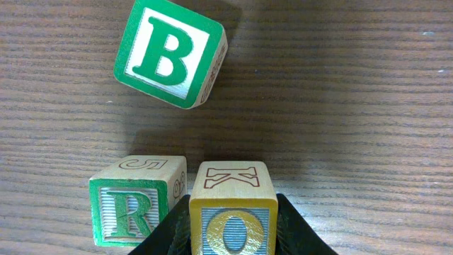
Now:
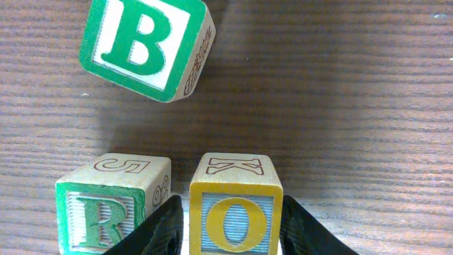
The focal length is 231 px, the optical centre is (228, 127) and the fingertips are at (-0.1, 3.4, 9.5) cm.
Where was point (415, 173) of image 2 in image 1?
[410, 175]
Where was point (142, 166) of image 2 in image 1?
[161, 164]
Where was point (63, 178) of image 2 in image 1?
[94, 175]
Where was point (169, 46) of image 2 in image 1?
[191, 61]
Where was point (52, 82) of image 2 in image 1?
[80, 91]
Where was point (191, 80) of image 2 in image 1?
[207, 89]
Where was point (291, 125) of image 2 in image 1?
[295, 130]
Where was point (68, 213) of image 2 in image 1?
[100, 207]
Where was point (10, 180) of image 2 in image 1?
[39, 179]
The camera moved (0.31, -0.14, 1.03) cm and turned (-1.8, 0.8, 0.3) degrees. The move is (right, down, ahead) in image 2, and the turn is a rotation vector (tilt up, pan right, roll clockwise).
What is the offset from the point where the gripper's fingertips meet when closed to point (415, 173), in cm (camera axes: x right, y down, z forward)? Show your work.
Match in image 1: (410, 175)
Lens distortion: small
Without the rotation = (410, 175) rotated by (1.8, -0.8, -0.3) degrees = (404, 166)
Shift in x = 404 − 415 = -11 px
Pixels from centre = 404 − 228 = 176 px
Depth = (focal length × move right − pixels from centre × move ahead) / shift = (231 × 0.31 − 176 × 1.03) / (-11) = (71.61 − 181.28) / (-11) = -109.67 / (-11) = 10.0 cm
Right of the camera ≈ 8.3 cm
Down from the camera ≈ 2.0 cm
From the fingertips = (right, down, depth) − fingertips = (8.3, 2.0, 10.0) − (-0.1, 3.4, 9.5) = (8.4, -1.4, 0.5) cm
If I closed now, would that point be between the fingertips? no
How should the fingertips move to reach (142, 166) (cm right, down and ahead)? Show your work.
Match in image 1: (161, 164)
Lens distortion: small
Without the rotation = (161, 164) rotated by (1.8, -0.8, -0.3) degrees = (158, 157)
Shift in x = 158 − 142 = 16 px
Pixels from centre = 158 − 228 = -70 px
Depth = (focal length × move right − pixels from centre × move ahead) / shift = (231 × 0.31 − (-70) × 1.03) / 16 = (71.61 − (-72.1)) / 16 = 143.71 / 16 = 9.0 cm
Right of the camera = (x − centre x) × depth / focal length = (142 − 228) × 9.0 / 231 = -3.4 cm
Down from the camera = (y − centre y) × depth / focal length = (166 − 127) × 9.0 / 231 = 1.5 cm
From the fingertips = (right, down, depth) − fingertips = (-3.4, 1.5, 9.0) − (-0.1, 3.4, 9.5) = (-3.3, -1.9, -0.5) cm
If I closed now, would that point be between the fingertips? no
